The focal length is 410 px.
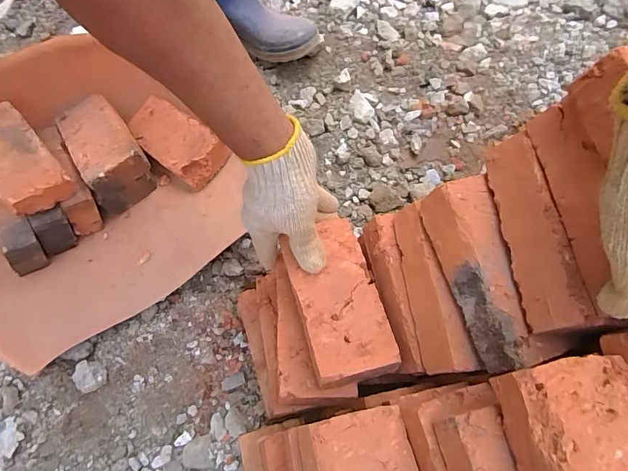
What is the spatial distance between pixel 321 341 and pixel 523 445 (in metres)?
0.177

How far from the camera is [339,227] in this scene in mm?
440

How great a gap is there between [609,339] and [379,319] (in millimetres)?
177

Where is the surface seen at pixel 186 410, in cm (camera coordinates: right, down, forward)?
(-16.3, 22.4, 52.8)

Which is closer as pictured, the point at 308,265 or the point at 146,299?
the point at 308,265

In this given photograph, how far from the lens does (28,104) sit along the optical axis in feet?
1.938

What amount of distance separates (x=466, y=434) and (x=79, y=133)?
60.0 centimetres

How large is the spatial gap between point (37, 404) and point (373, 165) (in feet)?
1.912

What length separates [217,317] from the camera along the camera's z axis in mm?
573

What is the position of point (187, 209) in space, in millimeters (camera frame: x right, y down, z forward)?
(-185, -38, 602)

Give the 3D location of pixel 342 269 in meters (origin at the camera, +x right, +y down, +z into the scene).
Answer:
(0.029, 0.035, 0.416)

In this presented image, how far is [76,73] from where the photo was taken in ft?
2.044

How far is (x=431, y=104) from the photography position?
2.432ft

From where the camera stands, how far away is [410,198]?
65.9 centimetres

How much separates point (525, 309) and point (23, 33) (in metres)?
1.004

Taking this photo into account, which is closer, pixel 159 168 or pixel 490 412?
pixel 490 412

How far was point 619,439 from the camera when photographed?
23.2 cm

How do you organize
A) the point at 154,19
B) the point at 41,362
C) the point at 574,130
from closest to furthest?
the point at 154,19 < the point at 574,130 < the point at 41,362

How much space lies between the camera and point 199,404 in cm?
53.3

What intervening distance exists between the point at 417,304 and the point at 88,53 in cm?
60.9

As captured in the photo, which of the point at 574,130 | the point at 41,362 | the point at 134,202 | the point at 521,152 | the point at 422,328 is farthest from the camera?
the point at 134,202

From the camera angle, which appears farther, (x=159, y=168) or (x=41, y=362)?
(x=159, y=168)

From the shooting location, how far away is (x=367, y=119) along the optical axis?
28.75 inches
